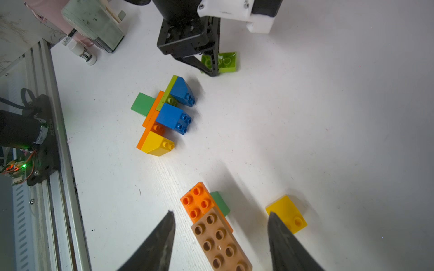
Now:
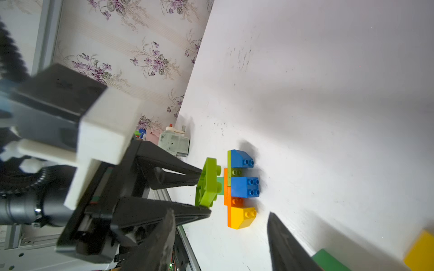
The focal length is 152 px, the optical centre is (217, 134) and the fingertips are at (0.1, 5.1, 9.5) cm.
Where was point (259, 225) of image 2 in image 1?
[170, 158]
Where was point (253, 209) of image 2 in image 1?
[172, 142]
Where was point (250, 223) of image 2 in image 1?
[162, 154]
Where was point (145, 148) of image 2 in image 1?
out of view
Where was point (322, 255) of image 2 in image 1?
[215, 195]
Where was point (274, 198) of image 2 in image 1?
[197, 142]
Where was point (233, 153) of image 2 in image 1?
[179, 81]
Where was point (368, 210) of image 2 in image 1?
[262, 175]
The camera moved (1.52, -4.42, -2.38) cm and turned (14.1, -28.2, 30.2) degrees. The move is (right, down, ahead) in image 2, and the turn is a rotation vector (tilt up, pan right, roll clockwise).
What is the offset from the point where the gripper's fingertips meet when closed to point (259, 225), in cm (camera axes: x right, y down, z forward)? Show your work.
Same point in image 1: (170, 158)
Lens distortion: small, but non-square pixels can throw off triangulation
Estimated depth ≈ 25.4 cm
Right of the camera ≈ 7.0 cm
Down from the camera ≈ 14.1 cm
From the fingertips = (right, down, depth) - fingertips = (7.0, 14.1, 25.4) - (0.1, 5.1, 9.5) = (6.9, 9.0, 15.9) cm
Between the fingers? no
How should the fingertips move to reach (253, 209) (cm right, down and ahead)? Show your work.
Same point in image 1: (172, 142)
Lens distortion: small, but non-square pixels can throw off triangulation
Estimated depth ≈ 25.8 cm
Right of the camera ≈ 6.1 cm
Down from the camera ≈ 11.8 cm
From the fingertips = (right, down, depth) - fingertips = (6.1, 11.8, 25.8) - (0.1, 5.1, 9.5) = (6.0, 6.7, 16.3) cm
Between the fingers? no
